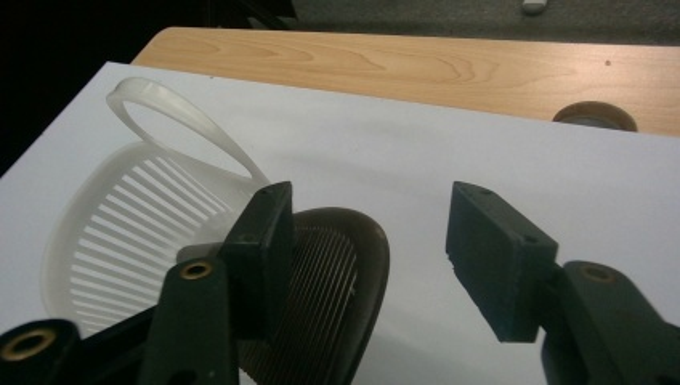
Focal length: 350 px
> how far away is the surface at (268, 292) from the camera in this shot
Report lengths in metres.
approximately 0.070m
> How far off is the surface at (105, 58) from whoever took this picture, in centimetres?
approximately 105.1cm
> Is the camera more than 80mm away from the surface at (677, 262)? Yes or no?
yes
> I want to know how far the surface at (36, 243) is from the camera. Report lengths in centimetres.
approximately 32.3cm
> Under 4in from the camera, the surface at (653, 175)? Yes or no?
no
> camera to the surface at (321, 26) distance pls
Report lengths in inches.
approximately 56.3in
